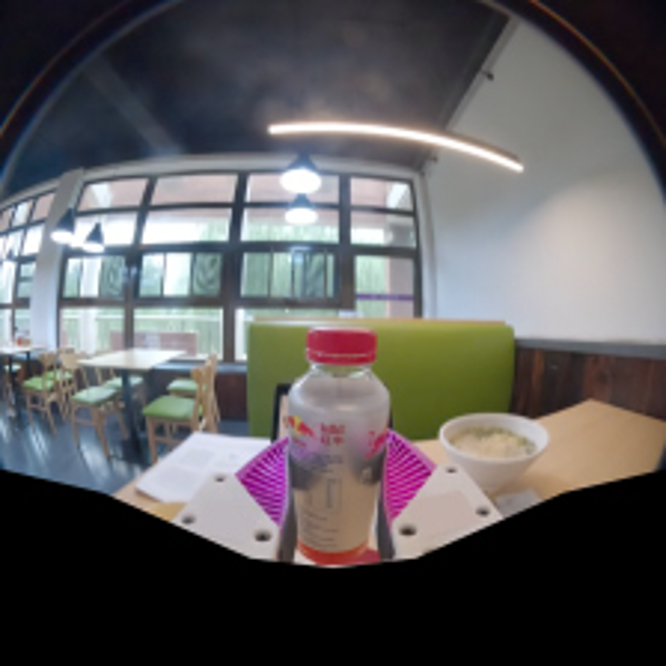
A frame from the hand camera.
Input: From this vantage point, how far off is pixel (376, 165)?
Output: 2751 mm
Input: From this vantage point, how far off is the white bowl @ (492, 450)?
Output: 309 mm
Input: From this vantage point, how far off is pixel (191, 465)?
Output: 397 mm
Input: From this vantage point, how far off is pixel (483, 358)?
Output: 1118 mm
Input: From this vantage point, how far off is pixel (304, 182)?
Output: 1830 mm
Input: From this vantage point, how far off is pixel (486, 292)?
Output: 1717 mm
